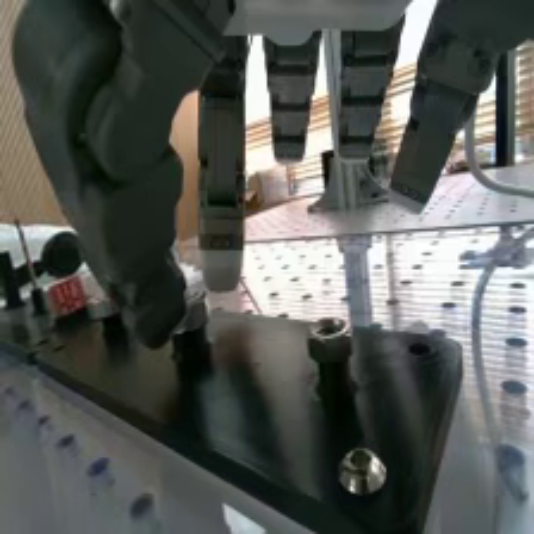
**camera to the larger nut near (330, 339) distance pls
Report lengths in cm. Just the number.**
9.0

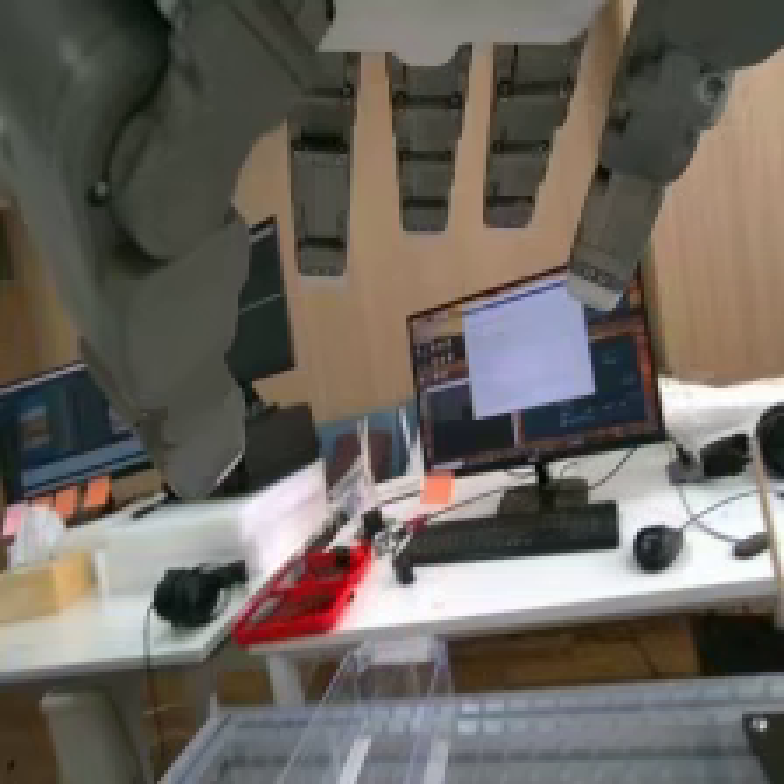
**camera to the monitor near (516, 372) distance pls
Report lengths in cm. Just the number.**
111.2

